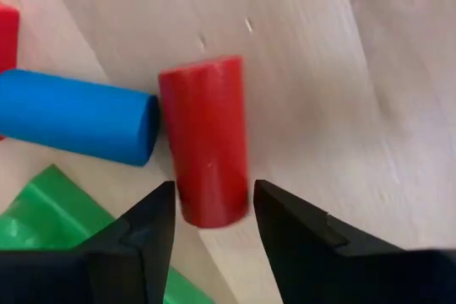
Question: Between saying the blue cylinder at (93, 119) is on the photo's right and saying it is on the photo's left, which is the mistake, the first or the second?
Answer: the first

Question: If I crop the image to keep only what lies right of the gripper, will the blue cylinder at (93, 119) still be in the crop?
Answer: no

